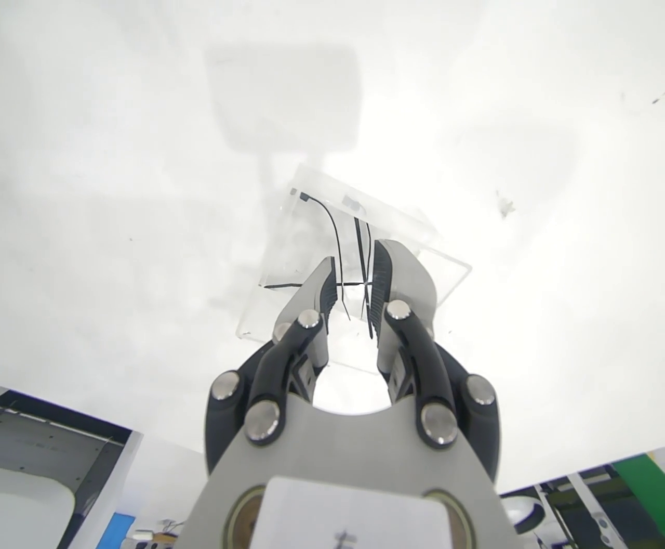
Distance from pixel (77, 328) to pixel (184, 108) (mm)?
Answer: 188 millimeters.
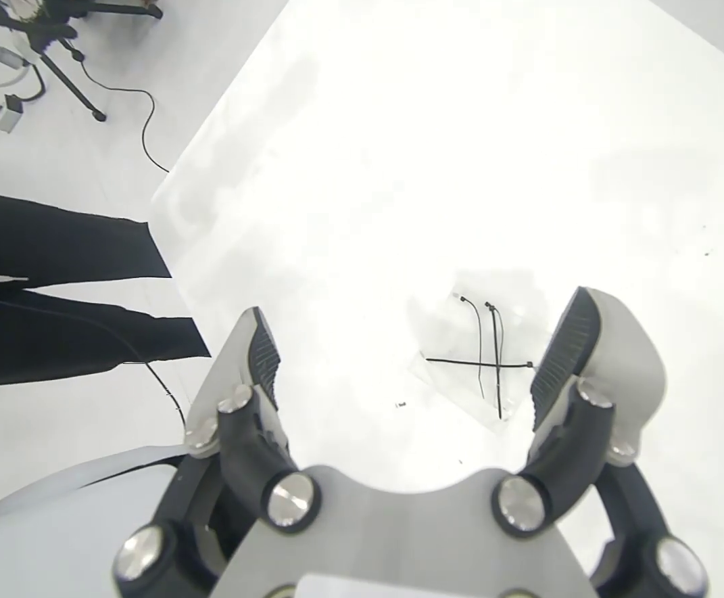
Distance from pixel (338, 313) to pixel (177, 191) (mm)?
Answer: 340 millimeters.
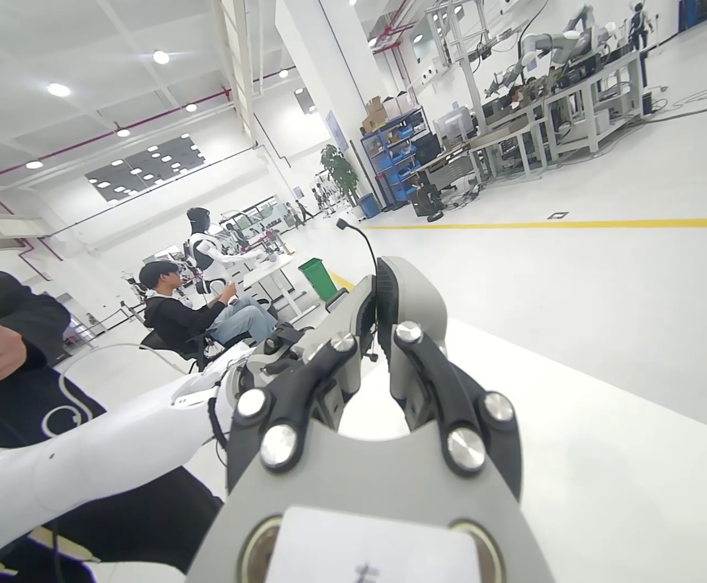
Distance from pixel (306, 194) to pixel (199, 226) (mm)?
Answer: 4178 millimeters.
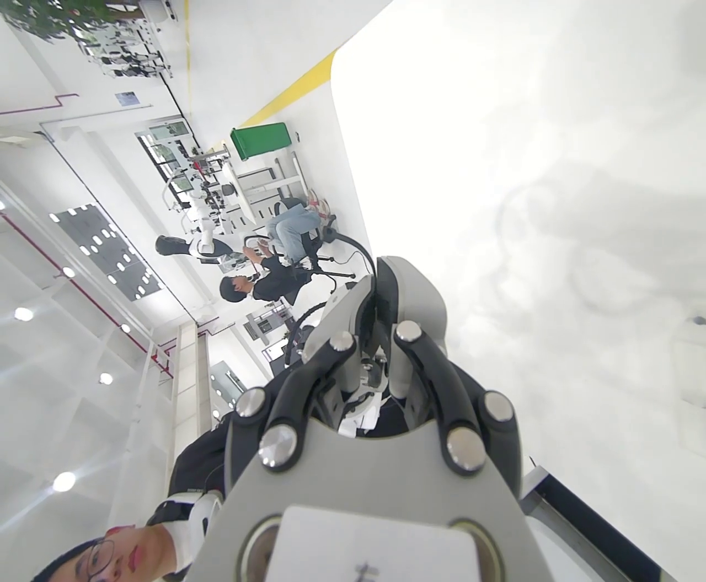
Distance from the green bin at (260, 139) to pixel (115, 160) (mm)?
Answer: 4572 millimeters.
